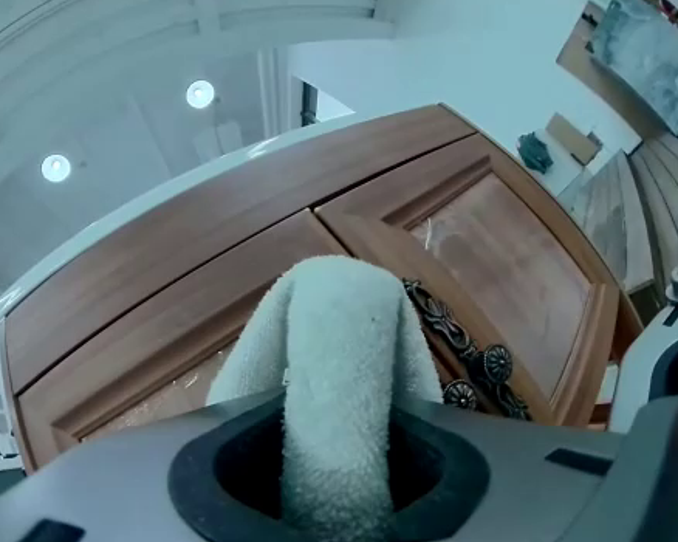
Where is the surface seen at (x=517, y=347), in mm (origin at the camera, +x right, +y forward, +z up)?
(136, 150, -57)

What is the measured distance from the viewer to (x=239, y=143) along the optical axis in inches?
205.20

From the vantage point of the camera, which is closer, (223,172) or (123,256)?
(123,256)

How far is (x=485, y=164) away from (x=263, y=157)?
9.62 inches

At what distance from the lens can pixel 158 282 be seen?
125 millimetres

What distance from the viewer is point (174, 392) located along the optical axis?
10.7cm

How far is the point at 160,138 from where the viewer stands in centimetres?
386.2

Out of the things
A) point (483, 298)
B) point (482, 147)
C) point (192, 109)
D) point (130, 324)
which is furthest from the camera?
point (192, 109)

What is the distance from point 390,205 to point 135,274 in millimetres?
192

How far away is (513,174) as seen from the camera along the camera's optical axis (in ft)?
0.801

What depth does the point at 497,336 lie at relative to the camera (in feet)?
0.481

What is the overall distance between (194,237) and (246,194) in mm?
51

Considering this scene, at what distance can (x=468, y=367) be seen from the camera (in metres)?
0.127

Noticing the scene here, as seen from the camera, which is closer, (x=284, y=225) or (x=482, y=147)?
(x=284, y=225)

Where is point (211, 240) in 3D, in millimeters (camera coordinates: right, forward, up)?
(-86, 143, 21)

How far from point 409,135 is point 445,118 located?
0.094 metres

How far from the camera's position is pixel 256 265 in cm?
14.1

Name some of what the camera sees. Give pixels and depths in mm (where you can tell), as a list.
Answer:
- cloth [336, 378]
- handles [462, 344]: 132 mm
